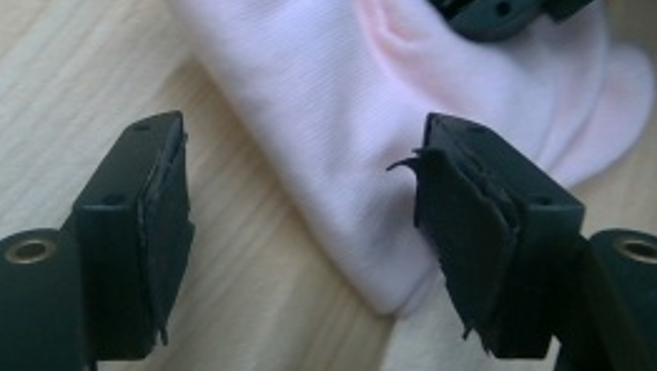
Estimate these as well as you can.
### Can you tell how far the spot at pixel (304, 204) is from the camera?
Roughly 10.4 cm

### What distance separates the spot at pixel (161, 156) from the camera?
Roughly 7.9 cm

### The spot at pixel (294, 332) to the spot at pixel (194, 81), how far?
Roughly 5.9 cm

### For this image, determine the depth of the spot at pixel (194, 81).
Roughly 11.9 cm

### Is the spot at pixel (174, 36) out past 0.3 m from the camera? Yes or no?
No

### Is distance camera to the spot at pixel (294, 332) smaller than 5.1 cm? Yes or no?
No

